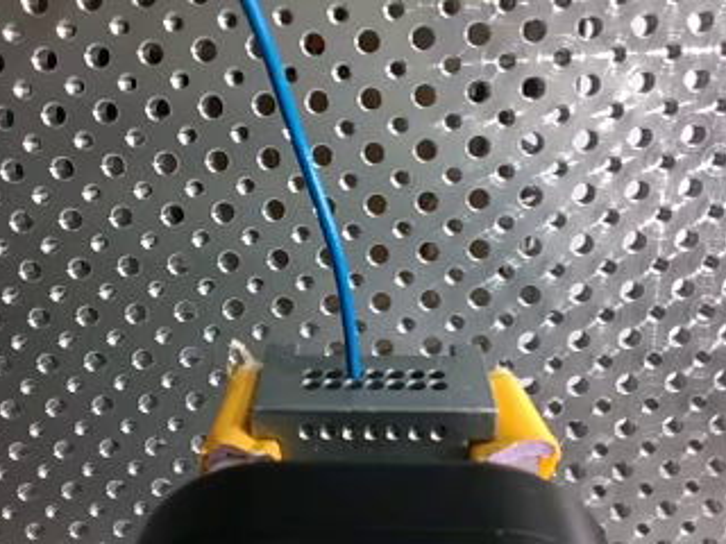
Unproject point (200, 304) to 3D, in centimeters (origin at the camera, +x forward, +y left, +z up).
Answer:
(27.9, 6.6, -1.3)

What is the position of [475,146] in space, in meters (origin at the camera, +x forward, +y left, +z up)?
(0.264, -0.043, 0.048)

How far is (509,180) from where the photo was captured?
10.41 inches

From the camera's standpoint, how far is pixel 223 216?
10.84 inches

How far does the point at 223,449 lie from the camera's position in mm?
125

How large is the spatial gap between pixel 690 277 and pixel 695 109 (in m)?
0.065

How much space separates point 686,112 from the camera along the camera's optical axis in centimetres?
25.7

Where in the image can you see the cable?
(321, 193)

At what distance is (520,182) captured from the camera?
0.867 feet

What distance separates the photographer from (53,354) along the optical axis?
11.26 inches

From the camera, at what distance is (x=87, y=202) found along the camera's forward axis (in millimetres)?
270

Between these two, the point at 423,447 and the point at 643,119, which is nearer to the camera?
the point at 423,447

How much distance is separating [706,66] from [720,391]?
13.0 centimetres

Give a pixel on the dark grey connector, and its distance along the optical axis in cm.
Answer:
(373, 397), 12.5 cm

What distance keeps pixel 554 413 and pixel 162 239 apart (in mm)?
178

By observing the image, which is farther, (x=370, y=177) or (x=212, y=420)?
(x=212, y=420)

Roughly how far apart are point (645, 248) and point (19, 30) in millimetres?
251

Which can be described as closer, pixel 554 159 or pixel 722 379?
pixel 554 159

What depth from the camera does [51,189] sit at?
0.269 m
